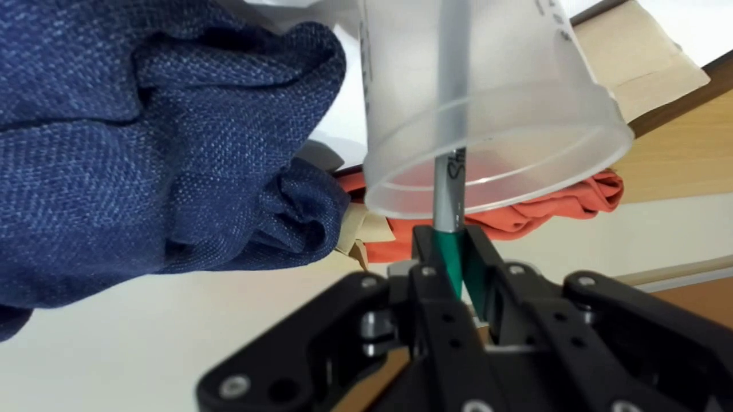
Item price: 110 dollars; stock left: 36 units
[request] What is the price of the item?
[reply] The item's price is 110 dollars.
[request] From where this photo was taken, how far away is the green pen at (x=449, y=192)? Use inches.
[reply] 6.4
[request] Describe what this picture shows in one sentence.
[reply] A black gripper holds a gray and green marker that extends into a translucent plastic cup, with a dark blue cloth on the left and a red-orange cloth behind the cup.
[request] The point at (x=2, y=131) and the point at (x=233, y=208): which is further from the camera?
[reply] point at (x=233, y=208)
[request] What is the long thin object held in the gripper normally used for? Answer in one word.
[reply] Writing
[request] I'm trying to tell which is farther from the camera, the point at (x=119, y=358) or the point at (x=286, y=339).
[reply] point at (x=119, y=358)
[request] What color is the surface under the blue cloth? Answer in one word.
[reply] White
